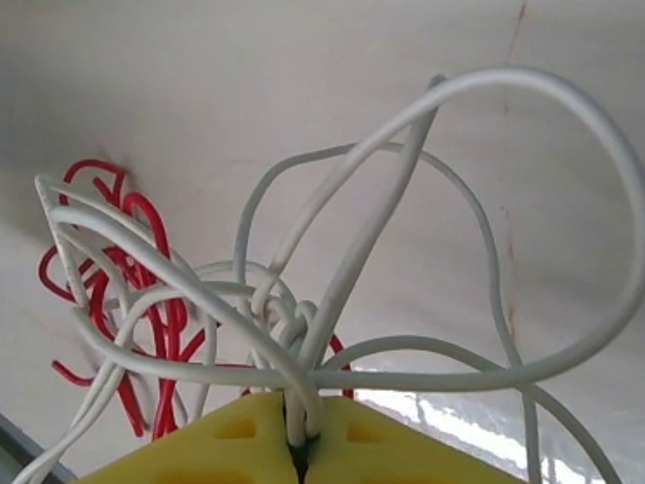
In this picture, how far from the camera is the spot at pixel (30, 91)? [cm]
Around 30.8 cm.

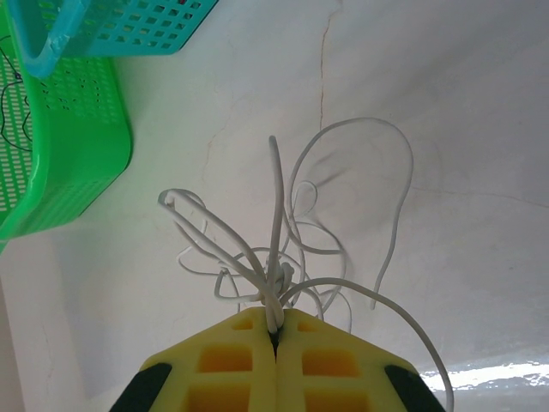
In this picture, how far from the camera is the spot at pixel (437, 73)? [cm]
Around 16.6 cm.

